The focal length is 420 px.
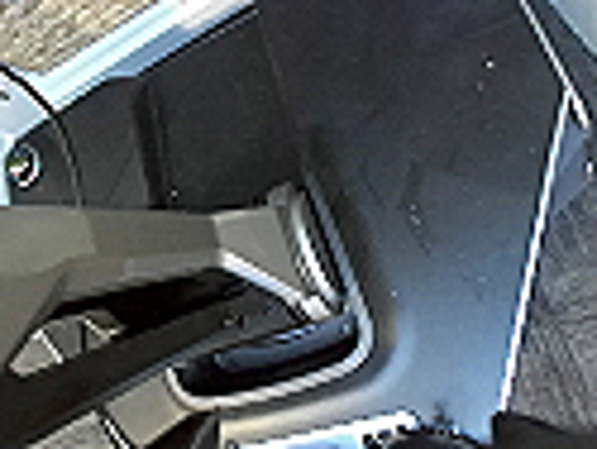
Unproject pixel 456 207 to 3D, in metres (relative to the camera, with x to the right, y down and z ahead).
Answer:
(0.139, -0.015, 0.373)

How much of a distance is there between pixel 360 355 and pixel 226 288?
150mm

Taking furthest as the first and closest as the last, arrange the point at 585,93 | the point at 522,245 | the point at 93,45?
the point at 93,45 → the point at 585,93 → the point at 522,245

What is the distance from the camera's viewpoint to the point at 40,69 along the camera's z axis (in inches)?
29.66

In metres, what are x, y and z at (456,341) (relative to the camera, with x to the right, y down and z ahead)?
(0.135, 0.100, 0.360)

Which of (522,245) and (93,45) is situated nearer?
(522,245)

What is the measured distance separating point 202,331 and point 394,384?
21.8 cm

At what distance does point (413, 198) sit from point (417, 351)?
136 mm

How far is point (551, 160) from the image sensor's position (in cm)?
35.3

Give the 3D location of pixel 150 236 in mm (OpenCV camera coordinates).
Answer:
(-71, 6, 197)

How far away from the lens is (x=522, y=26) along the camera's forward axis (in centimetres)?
37.4

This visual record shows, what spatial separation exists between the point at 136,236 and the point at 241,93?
35.5cm

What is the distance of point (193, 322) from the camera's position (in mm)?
216

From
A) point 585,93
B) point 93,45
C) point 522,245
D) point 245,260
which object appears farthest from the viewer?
point 93,45

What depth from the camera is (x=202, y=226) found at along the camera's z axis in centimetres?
24.4

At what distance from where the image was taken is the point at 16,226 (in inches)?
5.21

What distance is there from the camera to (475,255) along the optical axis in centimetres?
36.4

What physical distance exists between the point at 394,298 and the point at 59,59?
2.435 ft

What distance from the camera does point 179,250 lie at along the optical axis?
8.41 inches

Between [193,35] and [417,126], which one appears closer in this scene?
[417,126]

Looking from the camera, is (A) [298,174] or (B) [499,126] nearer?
(B) [499,126]

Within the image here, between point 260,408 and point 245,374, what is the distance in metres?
0.048

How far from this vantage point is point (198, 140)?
51.0cm
